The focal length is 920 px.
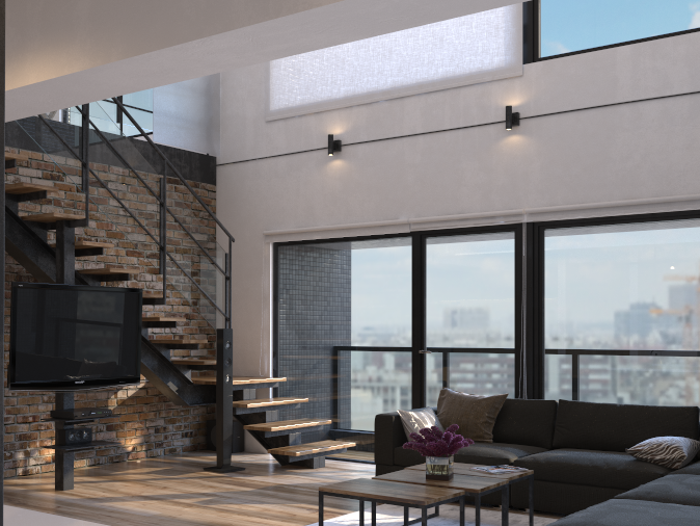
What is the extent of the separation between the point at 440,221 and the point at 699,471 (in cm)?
311

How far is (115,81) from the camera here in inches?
151

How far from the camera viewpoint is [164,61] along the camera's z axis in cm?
358

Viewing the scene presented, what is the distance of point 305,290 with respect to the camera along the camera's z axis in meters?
8.71

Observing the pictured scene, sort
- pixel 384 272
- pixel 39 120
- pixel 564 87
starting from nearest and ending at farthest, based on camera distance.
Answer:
pixel 39 120 < pixel 564 87 < pixel 384 272

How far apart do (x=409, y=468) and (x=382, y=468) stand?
1115mm

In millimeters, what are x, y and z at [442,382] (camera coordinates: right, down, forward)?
(787, 1013, 7861)

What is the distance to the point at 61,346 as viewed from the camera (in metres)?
6.46

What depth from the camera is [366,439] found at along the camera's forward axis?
8.23m

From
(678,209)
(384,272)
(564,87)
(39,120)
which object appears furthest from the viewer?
(384,272)

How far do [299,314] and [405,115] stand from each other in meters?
2.08

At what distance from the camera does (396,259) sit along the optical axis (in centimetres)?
818

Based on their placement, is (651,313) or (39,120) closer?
(39,120)

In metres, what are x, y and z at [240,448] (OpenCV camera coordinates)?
(-1.07, 1.81, 8.84)

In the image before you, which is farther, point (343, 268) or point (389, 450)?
point (343, 268)

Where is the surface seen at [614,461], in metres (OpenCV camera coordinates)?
(1.65, 1.24, 5.83)

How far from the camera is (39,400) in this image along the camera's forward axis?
7386 mm

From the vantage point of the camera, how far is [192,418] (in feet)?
29.1

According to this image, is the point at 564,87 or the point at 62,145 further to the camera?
the point at 564,87

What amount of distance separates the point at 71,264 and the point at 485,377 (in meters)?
3.44

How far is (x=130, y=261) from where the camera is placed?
27.2 ft

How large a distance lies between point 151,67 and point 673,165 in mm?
4461

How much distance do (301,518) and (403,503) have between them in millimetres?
1396
